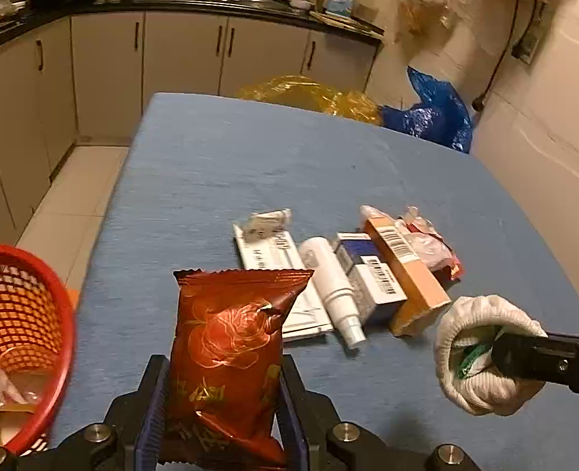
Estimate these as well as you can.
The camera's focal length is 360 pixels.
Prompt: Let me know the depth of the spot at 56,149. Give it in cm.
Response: Approximately 134.8 cm.

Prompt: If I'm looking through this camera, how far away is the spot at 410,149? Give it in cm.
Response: Approximately 62.6 cm.

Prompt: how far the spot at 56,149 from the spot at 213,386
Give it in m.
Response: Approximately 1.686 m.

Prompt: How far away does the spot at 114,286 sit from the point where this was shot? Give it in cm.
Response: Approximately 24.6 cm.

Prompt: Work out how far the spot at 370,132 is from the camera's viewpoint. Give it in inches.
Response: Approximately 24.6 in.

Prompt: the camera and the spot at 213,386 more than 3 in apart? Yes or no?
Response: Yes.

